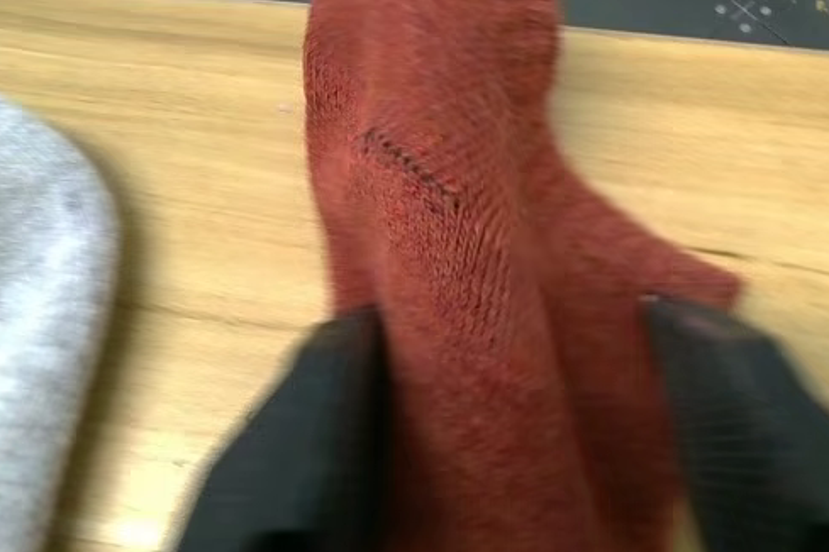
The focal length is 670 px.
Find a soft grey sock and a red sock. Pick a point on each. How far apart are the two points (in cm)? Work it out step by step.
Soft grey sock: at (12, 210), depth ≈ 13.7 cm
Red sock: at (507, 278), depth ≈ 8.7 cm
Difference in the image plane ≈ 10.0 cm
Depth difference = 13.7 - 8.7 = 5.0 cm
Distance = sqrt(difference in the image plane^2 + depth difference^2) = sqrt(10.0^2 + 5.0^2) = 11.2 cm
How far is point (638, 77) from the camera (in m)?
0.158
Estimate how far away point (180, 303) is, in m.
0.134
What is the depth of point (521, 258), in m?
0.089
